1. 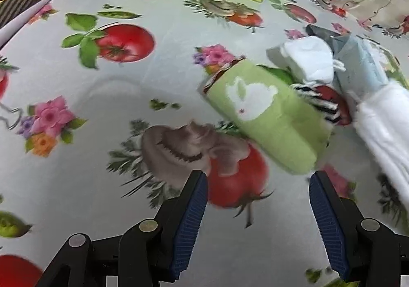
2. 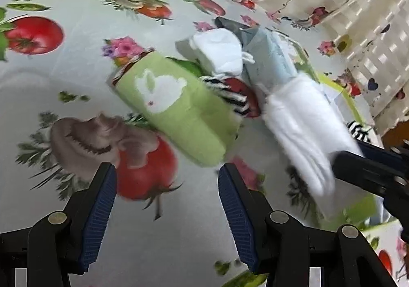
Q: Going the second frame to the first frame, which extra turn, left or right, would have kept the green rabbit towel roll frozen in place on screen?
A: right
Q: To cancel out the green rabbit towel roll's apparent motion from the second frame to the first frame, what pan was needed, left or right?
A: right
